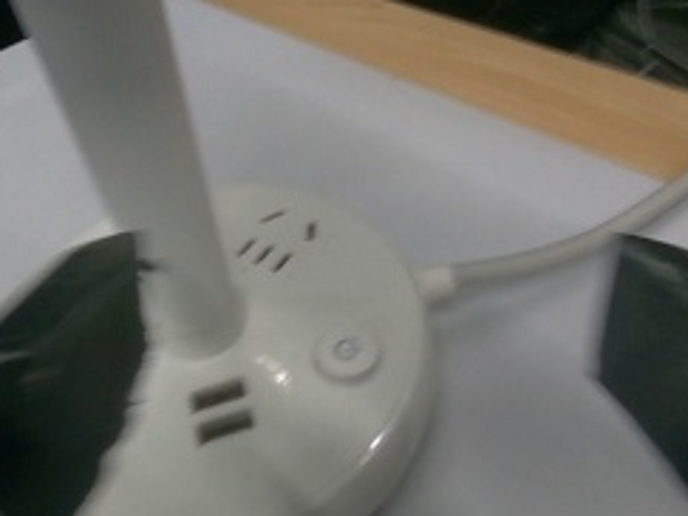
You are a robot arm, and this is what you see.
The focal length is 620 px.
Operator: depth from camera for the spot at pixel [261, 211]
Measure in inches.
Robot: 7.5
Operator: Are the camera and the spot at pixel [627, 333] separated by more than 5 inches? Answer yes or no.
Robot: no
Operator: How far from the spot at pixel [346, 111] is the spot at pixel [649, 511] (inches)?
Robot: 7.6
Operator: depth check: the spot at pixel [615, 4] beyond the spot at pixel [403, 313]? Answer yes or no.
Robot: yes
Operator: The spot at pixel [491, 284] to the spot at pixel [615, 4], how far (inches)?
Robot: 61.5
